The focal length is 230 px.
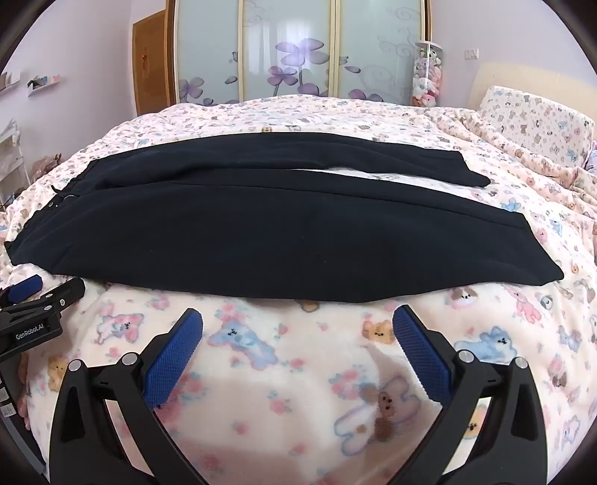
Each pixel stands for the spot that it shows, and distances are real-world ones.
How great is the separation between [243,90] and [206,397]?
2.283m

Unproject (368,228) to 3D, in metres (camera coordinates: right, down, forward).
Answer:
(0.055, -0.012, 0.180)

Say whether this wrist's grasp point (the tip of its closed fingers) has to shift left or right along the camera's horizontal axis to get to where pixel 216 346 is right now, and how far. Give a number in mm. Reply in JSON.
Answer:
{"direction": "left", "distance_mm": 51}

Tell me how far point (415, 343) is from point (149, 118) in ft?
3.801

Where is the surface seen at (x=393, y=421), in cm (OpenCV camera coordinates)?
(4.8, 9.1, 8.5)

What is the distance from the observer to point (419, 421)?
0.082 meters

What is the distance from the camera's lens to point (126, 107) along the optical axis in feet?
6.385

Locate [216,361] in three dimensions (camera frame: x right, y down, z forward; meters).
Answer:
(-0.048, 0.067, 0.113)

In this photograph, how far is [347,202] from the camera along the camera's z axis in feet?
0.689

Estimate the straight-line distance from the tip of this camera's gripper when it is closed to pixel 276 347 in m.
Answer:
0.028

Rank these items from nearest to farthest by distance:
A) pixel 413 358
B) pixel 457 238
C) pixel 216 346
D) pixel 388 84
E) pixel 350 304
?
pixel 413 358, pixel 216 346, pixel 350 304, pixel 457 238, pixel 388 84

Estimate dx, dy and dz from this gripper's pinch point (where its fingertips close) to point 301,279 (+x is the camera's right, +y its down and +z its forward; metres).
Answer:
(0.000, -0.012, 0.027)

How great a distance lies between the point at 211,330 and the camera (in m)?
0.130

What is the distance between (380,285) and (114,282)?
216mm

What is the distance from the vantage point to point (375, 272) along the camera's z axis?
0.517 feet

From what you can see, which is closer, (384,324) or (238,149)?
(384,324)

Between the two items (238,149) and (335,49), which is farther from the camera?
(335,49)

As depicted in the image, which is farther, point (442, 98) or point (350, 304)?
point (442, 98)

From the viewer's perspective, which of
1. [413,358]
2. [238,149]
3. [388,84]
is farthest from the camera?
[388,84]

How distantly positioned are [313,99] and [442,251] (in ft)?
3.642

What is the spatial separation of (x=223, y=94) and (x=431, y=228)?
2286mm

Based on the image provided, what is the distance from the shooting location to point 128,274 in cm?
15.2

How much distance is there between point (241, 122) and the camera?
26.92 inches

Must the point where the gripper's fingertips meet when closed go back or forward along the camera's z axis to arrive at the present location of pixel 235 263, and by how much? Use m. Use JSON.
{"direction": "forward", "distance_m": 0.036}

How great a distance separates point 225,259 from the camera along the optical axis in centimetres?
16.7

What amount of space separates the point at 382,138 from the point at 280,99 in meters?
0.763

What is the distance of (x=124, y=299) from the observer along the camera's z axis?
0.465ft
